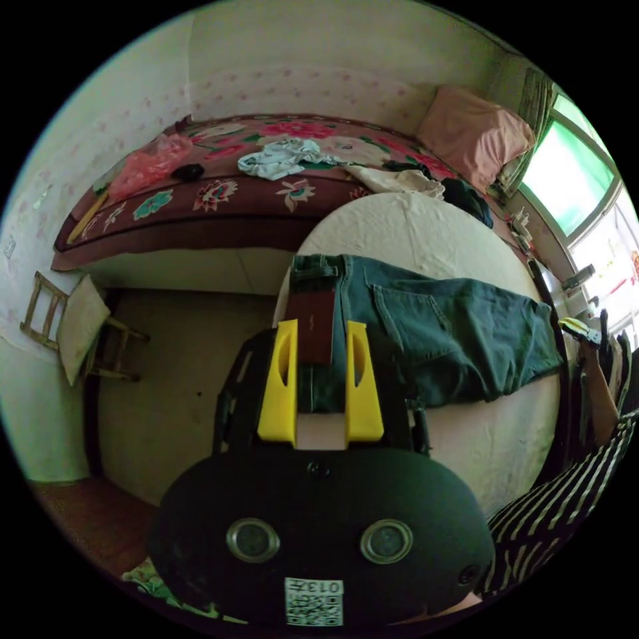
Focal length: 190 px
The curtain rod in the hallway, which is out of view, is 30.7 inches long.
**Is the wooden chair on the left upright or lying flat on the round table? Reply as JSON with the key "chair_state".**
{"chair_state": "upright"}

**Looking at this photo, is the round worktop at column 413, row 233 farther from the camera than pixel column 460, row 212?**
no

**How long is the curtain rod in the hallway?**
30.7 inches

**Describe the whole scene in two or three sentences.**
A gripper with yellow fingers reaches over a round, pale-covered table with a pair of jeans lying on it. Behind the table is a bed with a floral cover, a pink pillow and some loose clothes. A small wooden chair stands on the left and a bright window is on the right.

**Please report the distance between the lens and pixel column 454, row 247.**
49.9 cm

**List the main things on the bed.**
Pink pillow, red plastic bag, loose clothes

